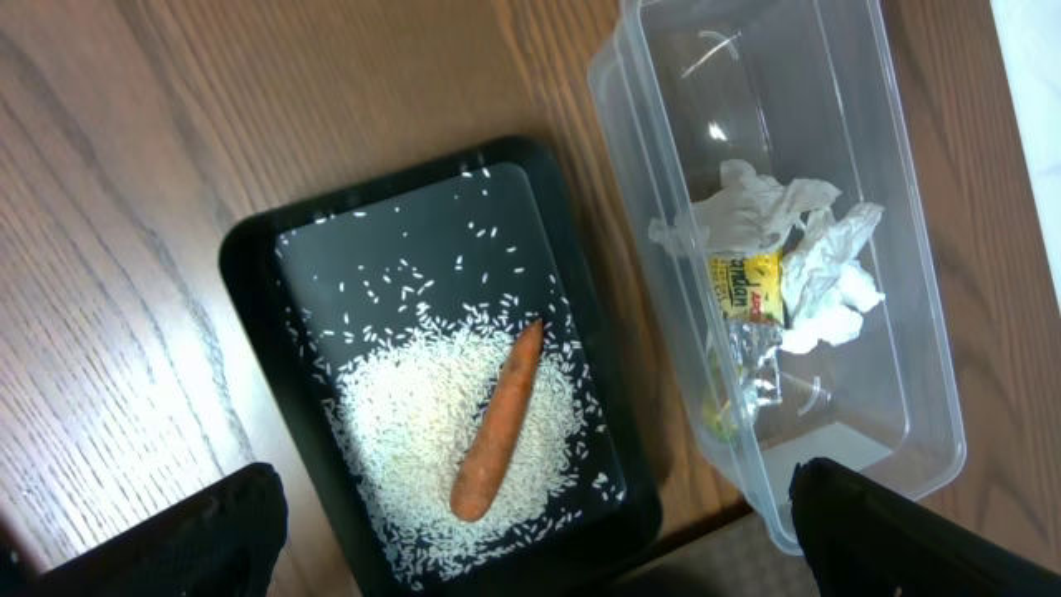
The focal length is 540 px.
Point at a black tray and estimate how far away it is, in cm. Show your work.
Location: (304, 247)
Edges: (293, 438), (607, 342)
Span in pixels = sqrt((607 - 293)**2 + (438 - 342)**2) = 328 px
Physical span ~ 20.1 cm
Depth = focal length * physical span / span in pixels = 540 * 20.1 / 328 = 33.1 cm
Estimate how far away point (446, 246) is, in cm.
33.4
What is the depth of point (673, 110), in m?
0.357
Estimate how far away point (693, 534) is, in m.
0.399
